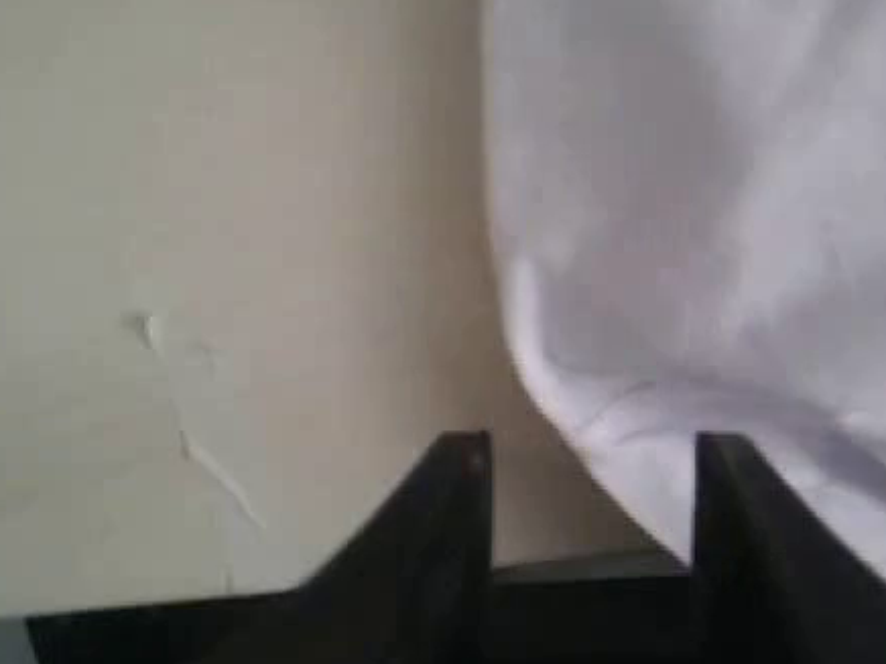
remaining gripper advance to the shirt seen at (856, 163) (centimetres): 10.8
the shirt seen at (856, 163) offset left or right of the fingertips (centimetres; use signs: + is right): 5.7
